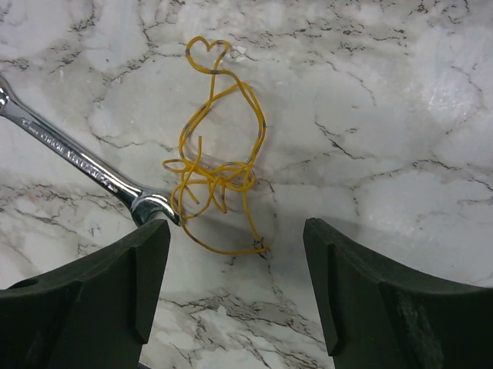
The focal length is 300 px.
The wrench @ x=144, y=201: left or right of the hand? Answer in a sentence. The wrench @ x=144, y=201 lies to the gripper's left.
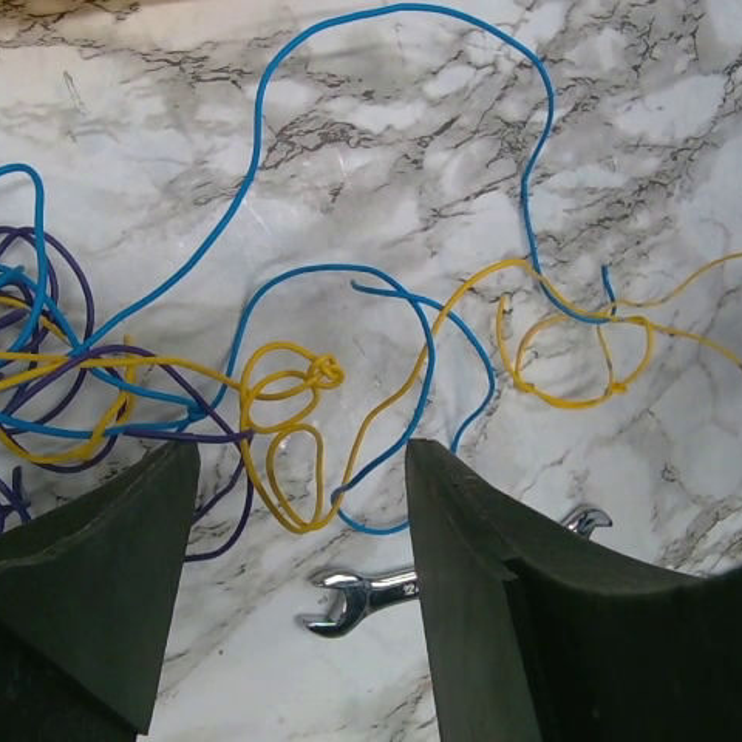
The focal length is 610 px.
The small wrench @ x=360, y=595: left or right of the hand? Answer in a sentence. The small wrench @ x=360, y=595 lies to the gripper's right.
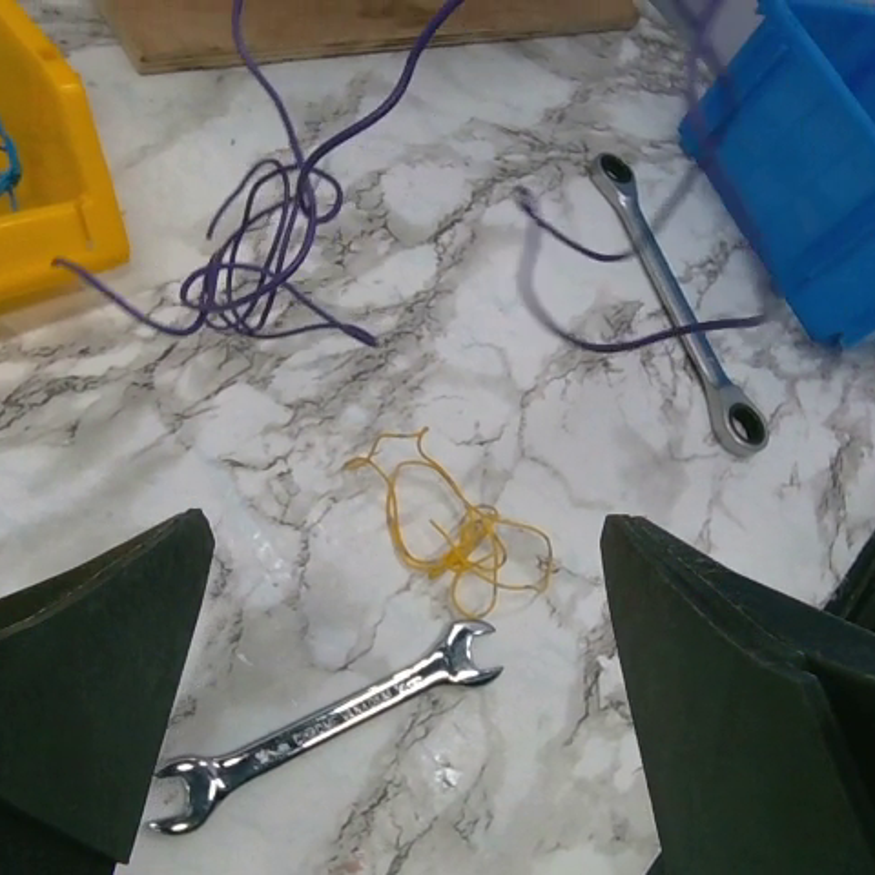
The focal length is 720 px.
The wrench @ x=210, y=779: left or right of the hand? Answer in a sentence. The wrench @ x=210, y=779 lies to the gripper's left.
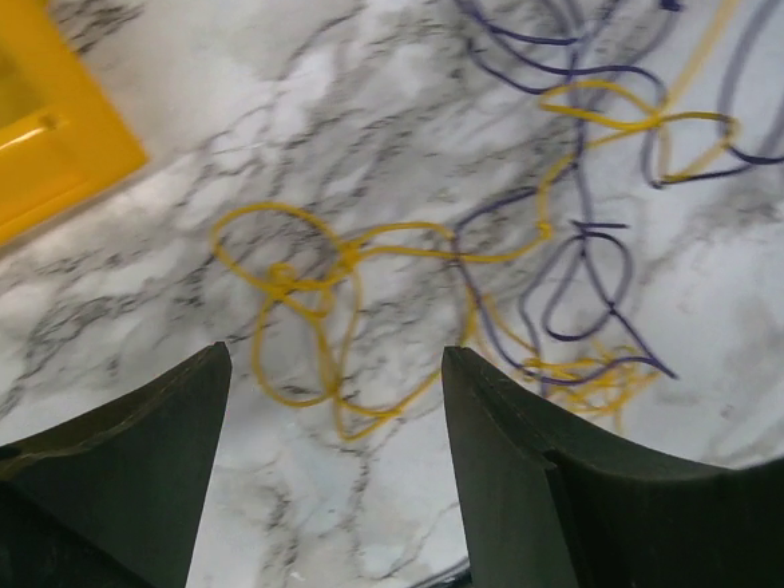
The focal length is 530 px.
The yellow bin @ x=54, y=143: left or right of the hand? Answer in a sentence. The yellow bin @ x=54, y=143 lies to the gripper's left.
